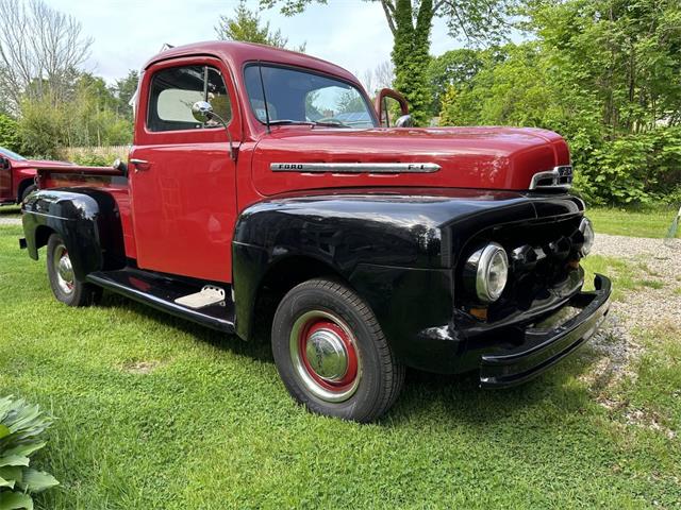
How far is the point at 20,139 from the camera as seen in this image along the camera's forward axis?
68.4 feet

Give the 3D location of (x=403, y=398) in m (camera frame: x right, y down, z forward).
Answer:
(0.35, 0.79, 2.69)

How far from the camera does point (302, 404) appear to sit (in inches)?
102

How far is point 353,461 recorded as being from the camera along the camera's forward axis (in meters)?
2.14

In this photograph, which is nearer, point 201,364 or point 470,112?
point 201,364

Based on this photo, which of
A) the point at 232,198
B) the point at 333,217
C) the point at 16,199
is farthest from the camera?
the point at 16,199

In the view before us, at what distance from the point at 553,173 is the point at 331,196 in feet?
3.83

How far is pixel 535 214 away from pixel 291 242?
117 centimetres

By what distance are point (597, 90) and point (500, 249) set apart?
37.2 ft

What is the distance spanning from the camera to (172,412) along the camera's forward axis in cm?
255

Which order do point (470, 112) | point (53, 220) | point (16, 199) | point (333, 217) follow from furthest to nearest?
1. point (470, 112)
2. point (16, 199)
3. point (53, 220)
4. point (333, 217)

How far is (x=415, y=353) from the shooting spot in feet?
6.82

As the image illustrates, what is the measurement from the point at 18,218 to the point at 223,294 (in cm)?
942

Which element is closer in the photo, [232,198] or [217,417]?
[217,417]

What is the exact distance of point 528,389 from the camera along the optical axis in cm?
279

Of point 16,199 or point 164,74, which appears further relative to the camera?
point 16,199

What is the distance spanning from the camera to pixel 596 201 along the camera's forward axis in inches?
444

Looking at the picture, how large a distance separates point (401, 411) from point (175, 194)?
2043 millimetres

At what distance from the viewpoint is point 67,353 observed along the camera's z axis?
10.7ft

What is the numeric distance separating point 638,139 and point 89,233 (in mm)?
11270

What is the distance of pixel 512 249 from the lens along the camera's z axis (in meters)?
2.38

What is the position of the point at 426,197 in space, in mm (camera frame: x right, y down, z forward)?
(388, -263, 2232)

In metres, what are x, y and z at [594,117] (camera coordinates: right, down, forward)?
(5.74, -3.11, 11.15)
